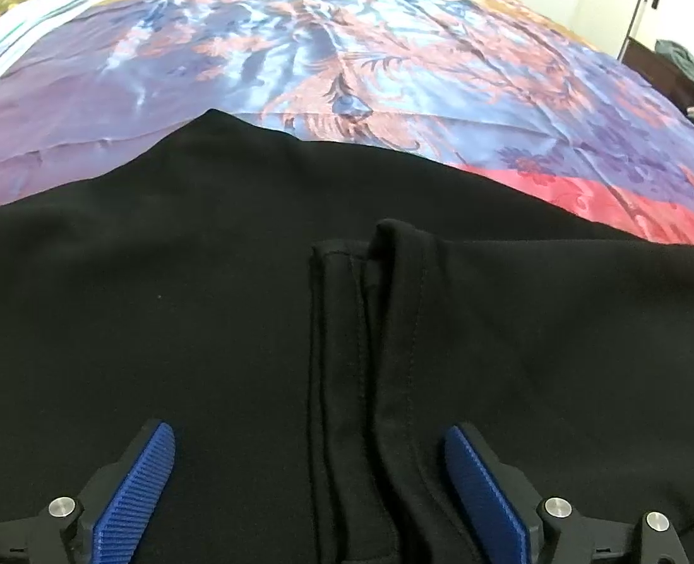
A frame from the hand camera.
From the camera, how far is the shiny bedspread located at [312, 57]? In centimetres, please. 33.6cm
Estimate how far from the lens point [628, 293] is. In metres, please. 0.160m
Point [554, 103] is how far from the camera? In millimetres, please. 355mm
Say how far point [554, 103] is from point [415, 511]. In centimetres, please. 42.9cm
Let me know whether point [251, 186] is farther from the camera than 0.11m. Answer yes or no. yes
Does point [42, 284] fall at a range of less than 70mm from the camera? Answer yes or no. no
